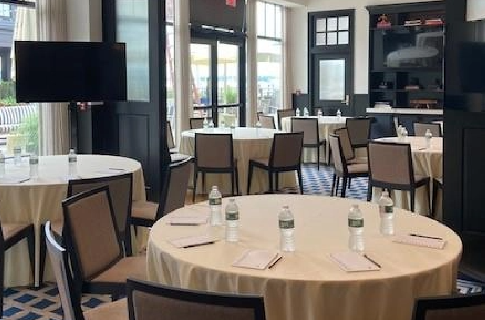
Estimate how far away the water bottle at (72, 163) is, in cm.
505.1
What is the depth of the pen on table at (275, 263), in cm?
261.1
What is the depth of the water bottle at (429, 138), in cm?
702.0
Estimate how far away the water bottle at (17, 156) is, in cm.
557.0
